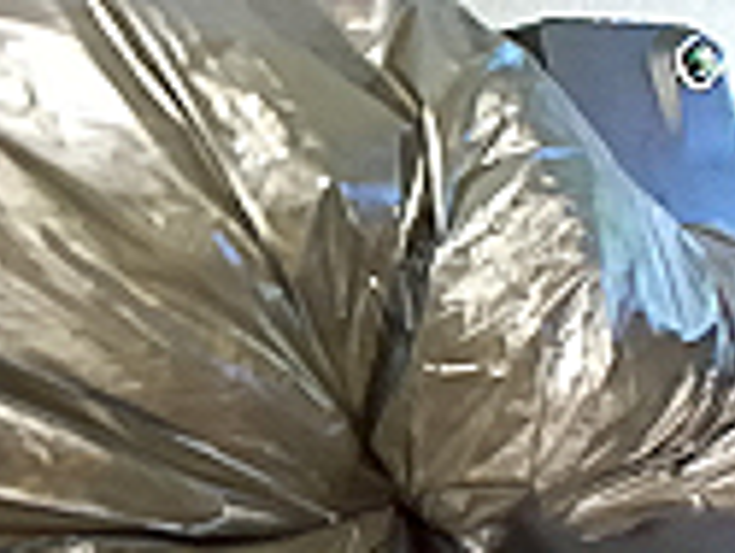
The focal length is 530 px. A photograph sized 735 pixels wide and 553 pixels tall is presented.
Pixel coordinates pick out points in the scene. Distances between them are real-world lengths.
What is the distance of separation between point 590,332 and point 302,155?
76mm

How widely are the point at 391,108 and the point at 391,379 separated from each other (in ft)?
0.210

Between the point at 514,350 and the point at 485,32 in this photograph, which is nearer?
the point at 514,350

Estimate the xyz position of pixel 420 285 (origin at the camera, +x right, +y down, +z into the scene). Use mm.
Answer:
(12, 2, 124)

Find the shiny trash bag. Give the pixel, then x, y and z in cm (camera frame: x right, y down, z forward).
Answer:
(490, 297), at (2.8, 0.5, 12.0)

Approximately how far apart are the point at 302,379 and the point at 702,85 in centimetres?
62.9

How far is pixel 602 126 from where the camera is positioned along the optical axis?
536mm

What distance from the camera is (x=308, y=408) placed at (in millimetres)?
121

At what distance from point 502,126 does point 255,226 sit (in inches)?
2.49

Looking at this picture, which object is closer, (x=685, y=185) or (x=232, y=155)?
(x=232, y=155)

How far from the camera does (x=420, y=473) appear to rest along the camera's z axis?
0.408 feet

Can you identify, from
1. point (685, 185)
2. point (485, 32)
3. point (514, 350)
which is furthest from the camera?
point (685, 185)

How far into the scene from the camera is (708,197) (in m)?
0.561

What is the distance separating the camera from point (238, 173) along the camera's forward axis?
0.123 metres

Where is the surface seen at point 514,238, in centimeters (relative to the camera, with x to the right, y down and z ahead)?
(3.3, -0.9, 12.2)

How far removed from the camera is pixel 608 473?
123mm

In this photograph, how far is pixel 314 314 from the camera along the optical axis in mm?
122

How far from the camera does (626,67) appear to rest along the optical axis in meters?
0.556
